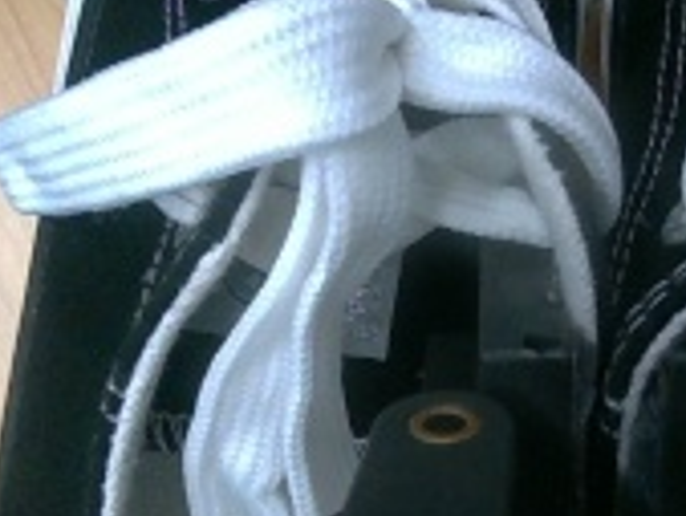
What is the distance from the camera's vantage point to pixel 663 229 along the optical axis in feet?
0.304

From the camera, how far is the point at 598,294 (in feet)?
0.305

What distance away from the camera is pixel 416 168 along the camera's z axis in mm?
92

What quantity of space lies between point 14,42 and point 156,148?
0.744ft

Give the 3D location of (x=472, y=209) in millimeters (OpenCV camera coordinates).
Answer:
(14, -5, 92)

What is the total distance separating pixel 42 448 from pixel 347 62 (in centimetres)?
7.0

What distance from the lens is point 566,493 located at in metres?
0.080

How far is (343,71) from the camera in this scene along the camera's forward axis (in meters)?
0.081

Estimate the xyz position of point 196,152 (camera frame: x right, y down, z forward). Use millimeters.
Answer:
(-13, -10, 85)

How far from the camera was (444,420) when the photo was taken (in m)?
0.075

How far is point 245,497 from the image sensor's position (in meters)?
0.101

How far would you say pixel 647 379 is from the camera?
0.080 meters

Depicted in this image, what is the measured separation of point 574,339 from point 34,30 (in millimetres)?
247

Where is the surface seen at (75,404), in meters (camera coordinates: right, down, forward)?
(-0.033, 0.019, 0.121)

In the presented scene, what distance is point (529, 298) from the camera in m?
0.089
